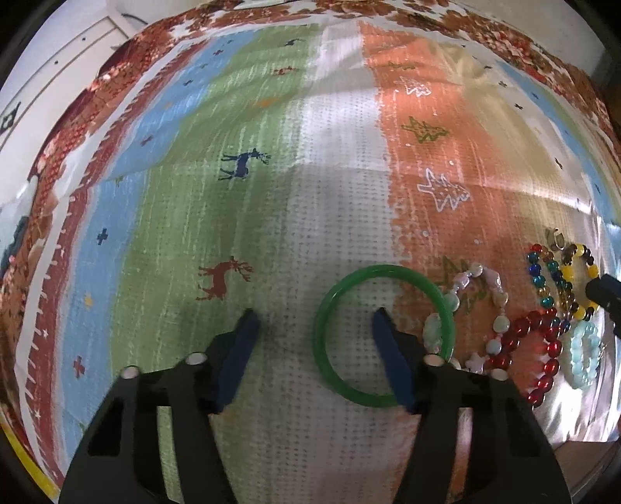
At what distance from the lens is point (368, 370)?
105 mm

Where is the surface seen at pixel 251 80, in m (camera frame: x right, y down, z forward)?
(-0.069, -0.190, 0.201)

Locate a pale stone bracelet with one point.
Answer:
[493,279]

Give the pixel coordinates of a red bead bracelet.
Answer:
(543, 349)

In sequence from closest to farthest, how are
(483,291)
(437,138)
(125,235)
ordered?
1. (483,291)
2. (125,235)
3. (437,138)

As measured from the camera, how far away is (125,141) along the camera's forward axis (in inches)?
7.33

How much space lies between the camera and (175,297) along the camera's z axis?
0.121 meters

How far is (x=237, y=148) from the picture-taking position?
15.9 centimetres

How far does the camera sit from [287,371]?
105 millimetres

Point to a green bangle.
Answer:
(388,268)

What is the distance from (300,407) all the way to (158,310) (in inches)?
3.85

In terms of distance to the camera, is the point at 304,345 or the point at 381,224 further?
the point at 381,224

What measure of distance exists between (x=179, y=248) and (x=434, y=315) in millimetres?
154

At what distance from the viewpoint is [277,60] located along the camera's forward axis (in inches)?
8.57

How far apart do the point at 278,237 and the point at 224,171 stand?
0.067 meters

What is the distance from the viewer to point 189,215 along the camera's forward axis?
0.141 metres

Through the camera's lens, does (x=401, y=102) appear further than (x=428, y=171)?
Yes

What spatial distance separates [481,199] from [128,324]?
0.844ft

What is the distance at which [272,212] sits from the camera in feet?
0.454

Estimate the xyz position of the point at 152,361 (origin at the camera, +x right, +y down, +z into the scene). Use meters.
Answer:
(-0.095, 0.062, 0.107)
